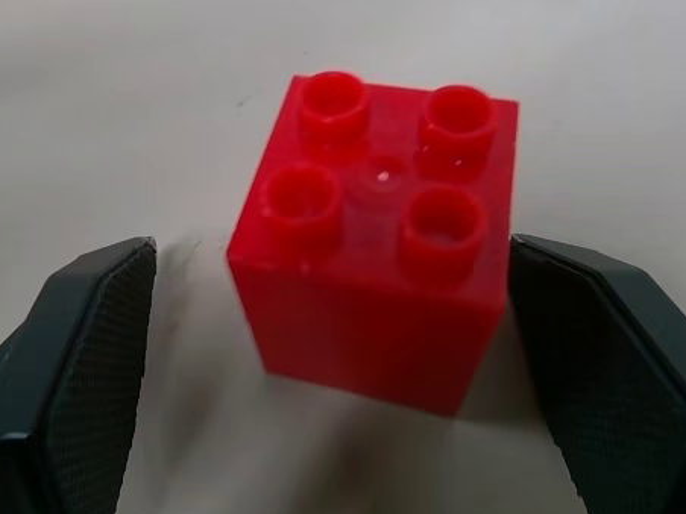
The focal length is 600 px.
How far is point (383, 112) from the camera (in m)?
0.09
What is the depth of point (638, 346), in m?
0.07
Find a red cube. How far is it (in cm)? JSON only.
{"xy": [368, 253], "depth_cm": 7.1}
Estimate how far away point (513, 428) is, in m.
0.09
